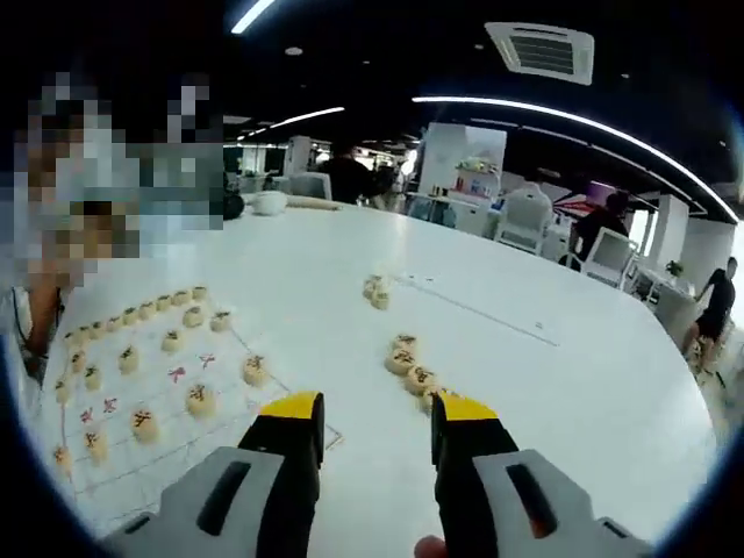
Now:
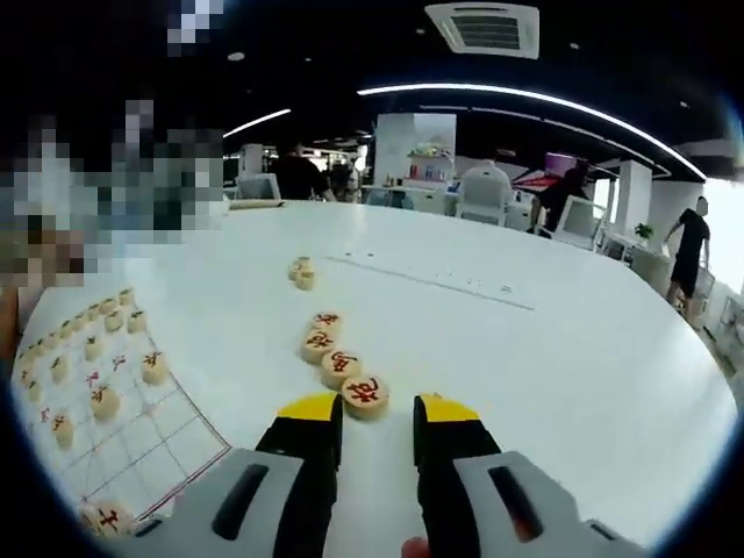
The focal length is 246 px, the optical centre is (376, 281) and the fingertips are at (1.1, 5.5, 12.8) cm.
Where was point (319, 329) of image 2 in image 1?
[401, 348]
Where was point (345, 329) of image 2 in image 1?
[420, 349]
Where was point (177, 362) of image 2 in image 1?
[277, 365]
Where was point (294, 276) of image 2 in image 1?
[370, 295]
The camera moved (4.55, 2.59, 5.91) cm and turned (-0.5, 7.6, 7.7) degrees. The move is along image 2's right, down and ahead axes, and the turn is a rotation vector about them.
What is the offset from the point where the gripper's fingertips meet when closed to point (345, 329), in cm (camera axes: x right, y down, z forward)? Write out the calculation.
Same point in image 1: (420, 349)
Lens distortion: small
Corrected for the turn = (420, 349) rotated by (0.5, -7.6, -7.7) degrees = (395, 341)
Parallax in x = 395 - 345 = 50 px
Pixels from centre = 395 - 376 = 19 px
Depth = (focal length · move right - pixels from centre · move ahead) / parallax = (246 · 4.55 - 19 · 5.91) / 50 = (1119.3 - 112.29) / 50 = 1007.01 / 50 = 20.1 cm
Right of the camera ≈ -2.6 cm
Down from the camera ≈ 4.1 cm
Offset = (right, down, depth) - fingertips = (-2.6, 4.1, 20.1) - (1.1, 5.5, 12.8) = (-3.7, -1.4, 7.3) cm
Between the fingers? no
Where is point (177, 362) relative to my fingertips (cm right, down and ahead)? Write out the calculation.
Same point in image 1: (277, 365)
Lens distortion: too large to triangulate
Depth ≈ 13.4 cm
Right of the camera ≈ -15.3 cm
Down from the camera ≈ 6.2 cm
Offset = (right, down, depth) - fingertips = (-15.3, 6.2, 13.4) - (1.1, 5.5, 12.8) = (-16.4, 0.7, 0.6) cm
Between the fingers? no
